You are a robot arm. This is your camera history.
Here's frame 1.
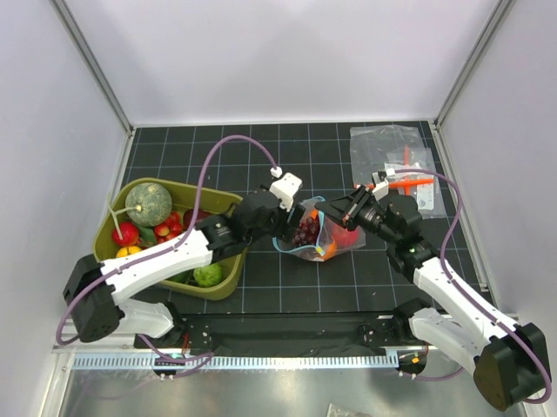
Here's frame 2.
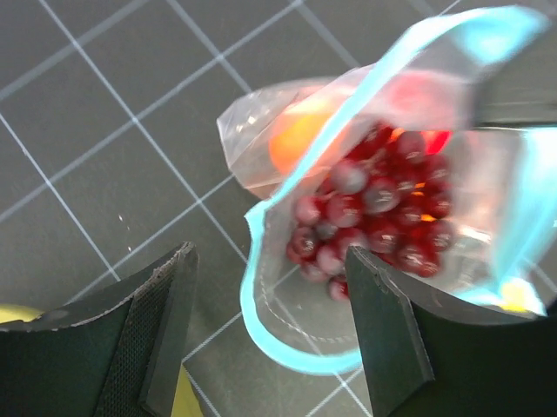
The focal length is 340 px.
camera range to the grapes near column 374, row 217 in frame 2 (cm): 21.2
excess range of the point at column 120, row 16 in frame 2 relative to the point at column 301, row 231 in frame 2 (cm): 12.8
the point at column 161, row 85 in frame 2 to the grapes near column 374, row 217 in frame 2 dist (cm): 26.1
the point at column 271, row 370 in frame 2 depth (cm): 30.7
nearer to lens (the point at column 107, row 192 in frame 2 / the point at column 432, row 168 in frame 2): point at column 432, row 168 in frame 2
